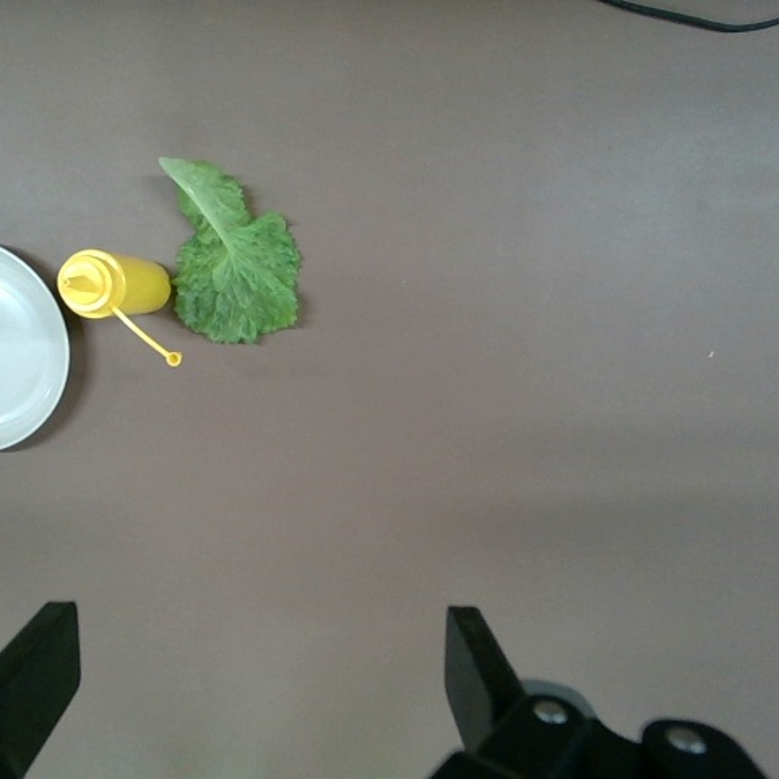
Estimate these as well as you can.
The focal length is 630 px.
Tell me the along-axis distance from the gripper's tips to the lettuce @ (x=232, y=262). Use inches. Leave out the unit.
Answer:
15.9
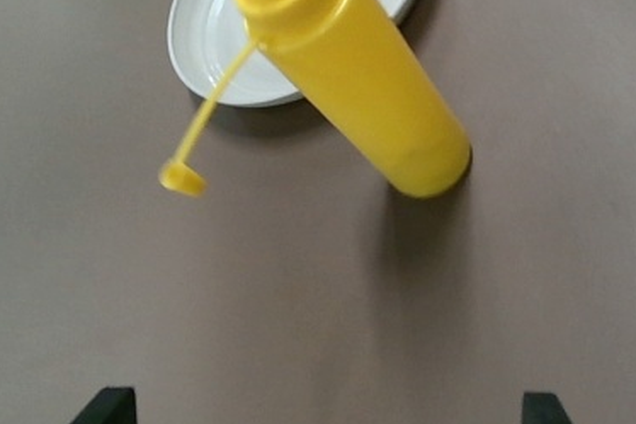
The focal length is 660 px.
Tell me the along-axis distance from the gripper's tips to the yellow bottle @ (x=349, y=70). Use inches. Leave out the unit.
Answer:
3.2
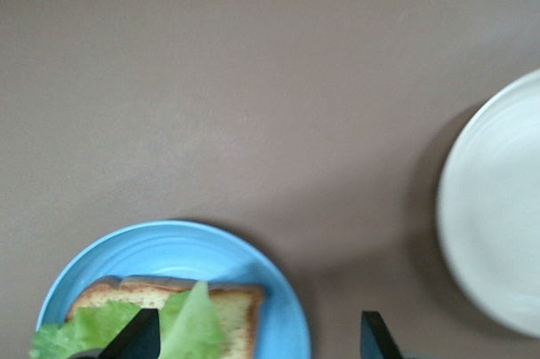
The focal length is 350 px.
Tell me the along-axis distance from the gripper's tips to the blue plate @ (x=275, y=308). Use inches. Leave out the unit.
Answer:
3.4
